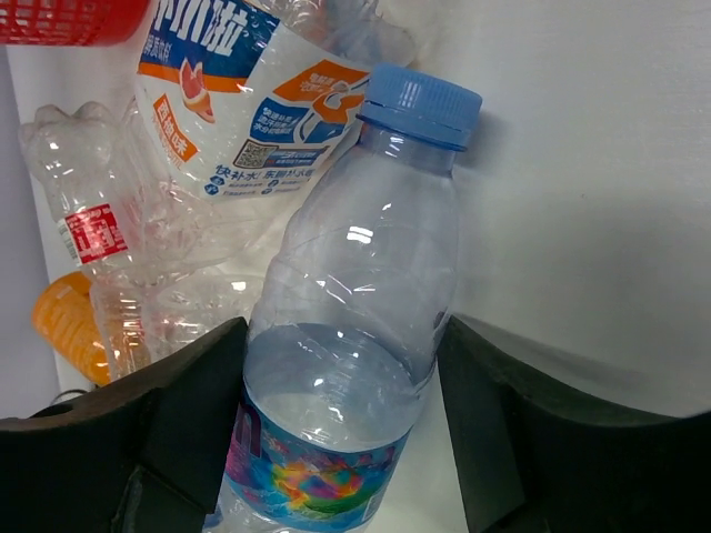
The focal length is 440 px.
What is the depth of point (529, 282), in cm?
12.7
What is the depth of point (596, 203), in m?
0.111
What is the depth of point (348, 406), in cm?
11.6
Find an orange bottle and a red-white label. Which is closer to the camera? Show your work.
Orange bottle: pixel (62, 315), depth ≈ 30.3 cm
Red-white label: pixel (90, 232), depth ≈ 26.4 cm
Depths: 26.4 < 30.3
Answer: red-white label
